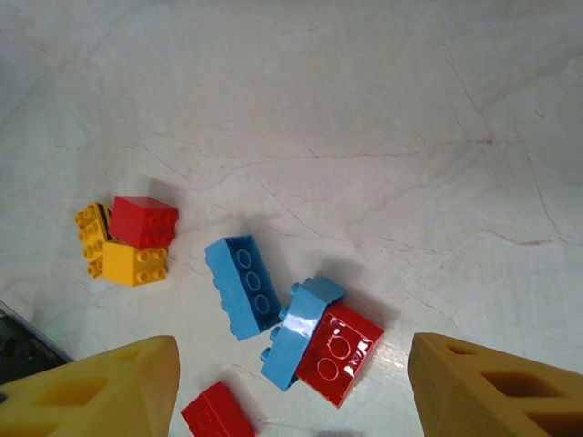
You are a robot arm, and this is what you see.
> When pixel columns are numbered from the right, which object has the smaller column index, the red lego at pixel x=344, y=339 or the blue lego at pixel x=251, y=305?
the red lego
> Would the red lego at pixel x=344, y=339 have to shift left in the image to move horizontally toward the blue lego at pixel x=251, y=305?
yes
